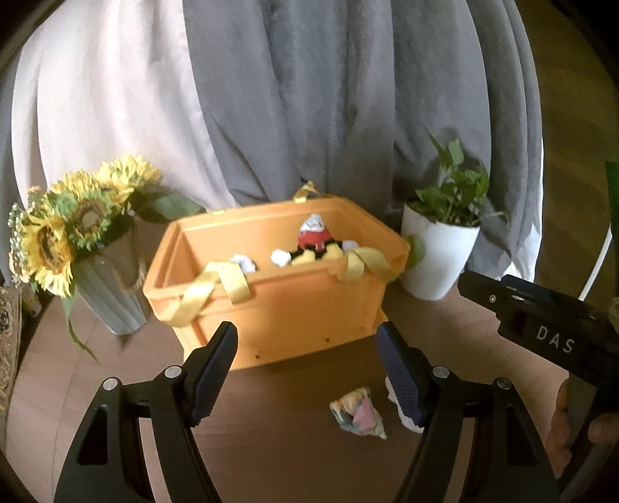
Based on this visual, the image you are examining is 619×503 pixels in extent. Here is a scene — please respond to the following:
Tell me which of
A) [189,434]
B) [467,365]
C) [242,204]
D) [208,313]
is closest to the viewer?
[189,434]

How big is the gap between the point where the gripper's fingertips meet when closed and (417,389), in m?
0.077

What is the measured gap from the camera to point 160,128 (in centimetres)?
27.7

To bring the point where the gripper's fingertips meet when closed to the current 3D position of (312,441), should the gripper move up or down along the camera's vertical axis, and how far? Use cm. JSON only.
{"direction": "down", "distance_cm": 15.4}

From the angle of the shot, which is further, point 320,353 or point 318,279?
point 320,353

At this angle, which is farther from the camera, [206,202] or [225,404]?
[206,202]

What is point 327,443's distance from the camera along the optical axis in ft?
0.650

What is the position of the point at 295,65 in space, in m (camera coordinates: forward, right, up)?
(0.269, -0.018, 0.299)

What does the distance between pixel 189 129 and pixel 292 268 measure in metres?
0.322

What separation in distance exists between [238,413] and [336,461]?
0.397 ft

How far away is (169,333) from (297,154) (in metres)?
0.361

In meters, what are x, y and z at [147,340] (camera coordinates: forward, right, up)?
(0.301, -0.253, -0.123)

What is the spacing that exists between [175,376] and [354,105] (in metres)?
0.391

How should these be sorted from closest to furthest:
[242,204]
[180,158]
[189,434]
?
[189,434] < [180,158] < [242,204]

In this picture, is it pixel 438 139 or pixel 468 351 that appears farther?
pixel 438 139

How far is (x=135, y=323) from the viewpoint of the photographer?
0.307m

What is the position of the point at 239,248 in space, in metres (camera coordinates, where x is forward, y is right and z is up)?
(0.373, -0.109, 0.023)

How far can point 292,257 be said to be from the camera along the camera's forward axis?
0.308 meters

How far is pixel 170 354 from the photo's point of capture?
285mm

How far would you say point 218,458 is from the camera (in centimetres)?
17.4

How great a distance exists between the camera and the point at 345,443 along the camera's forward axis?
0.197 metres

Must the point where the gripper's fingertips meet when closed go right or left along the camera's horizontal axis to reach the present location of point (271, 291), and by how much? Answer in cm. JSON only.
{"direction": "left", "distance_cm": 3.4}

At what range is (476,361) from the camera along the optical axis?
269mm

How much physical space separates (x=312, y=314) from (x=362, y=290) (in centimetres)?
6.6

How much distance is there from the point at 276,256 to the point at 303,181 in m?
0.185

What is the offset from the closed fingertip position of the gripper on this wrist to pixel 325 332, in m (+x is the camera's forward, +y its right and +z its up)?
(0.170, 0.024, -0.056)

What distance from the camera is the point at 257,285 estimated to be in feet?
0.704
